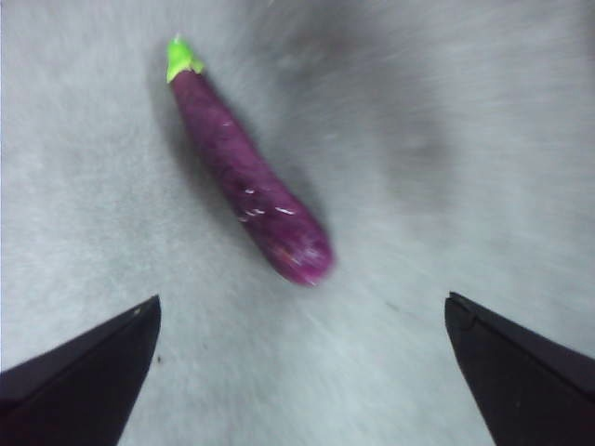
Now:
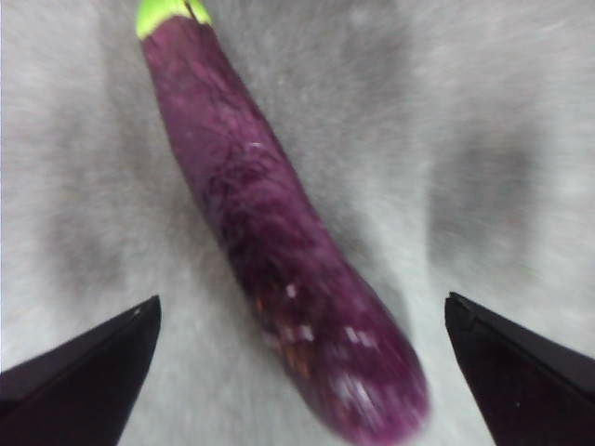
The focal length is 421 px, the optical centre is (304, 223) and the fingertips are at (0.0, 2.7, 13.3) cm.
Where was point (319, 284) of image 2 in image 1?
[263, 187]
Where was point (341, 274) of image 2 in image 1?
[275, 182]
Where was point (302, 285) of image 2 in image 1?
[254, 188]
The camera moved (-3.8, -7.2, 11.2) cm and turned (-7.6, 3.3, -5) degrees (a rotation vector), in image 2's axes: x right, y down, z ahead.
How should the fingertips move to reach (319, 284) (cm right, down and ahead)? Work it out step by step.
Same point in image 1: (263, 187)
Lens distortion: small
Without the rotation = (263, 187) rotated by (7.6, -3.3, 5) degrees = (243, 125)
Parallax in y = 125 − 284 = -159 px
Pixels from centre = 125 − 223 = -98 px
Depth = (focal length × move down − pixels from centre × move ahead) / parallax = (421 × (-7.2) − (-98) × 11.2) / (-159) = (-3031.2 − (-1097.6)) / (-159) = -1933.6 / (-159) = 12.2 cm
Right of the camera = (x − centre x) × depth / focal length = (319 − 304) × 12.2 / 421 = 0.4 cm
Down from the camera = (y − centre y) × depth / focal length = (284 − 223) × 12.2 / 421 = 1.8 cm
From the fingertips = (right, down, depth) − fingertips = (0.4, 1.8, 12.2) − (0.0, 2.7, 13.3) = (0.4, -0.9, -1.1) cm
Between the fingers? maybe
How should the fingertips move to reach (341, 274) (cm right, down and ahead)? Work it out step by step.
Same point in image 1: (275, 182)
Lens distortion: small
Without the rotation = (275, 182) rotated by (7.6, -3.3, 5) degrees = (256, 121)
Parallax in y = 121 − 274 = -153 px
Pixels from centre = 121 − 223 = -102 px
Depth = (focal length × move down − pixels from centre × move ahead) / parallax = (421 × (-7.2) − (-102) × 11.2) / (-153) = (-3031.2 − (-1142.4)) / (-153) = -1888.8 / (-153) = 12.3 cm
Right of the camera = (x − centre x) × depth / focal length = (341 − 304) × 12.3 / 421 = 1.1 cm
Down from the camera = (y − centre y) × depth / focal length = (274 − 223) × 12.3 / 421 = 1.5 cm
From the fingertips = (right, down, depth) − fingertips = (1.1, 1.5, 12.3) − (0.0, 2.7, 13.3) = (1.1, -1.2, -1.0) cm
Between the fingers? maybe
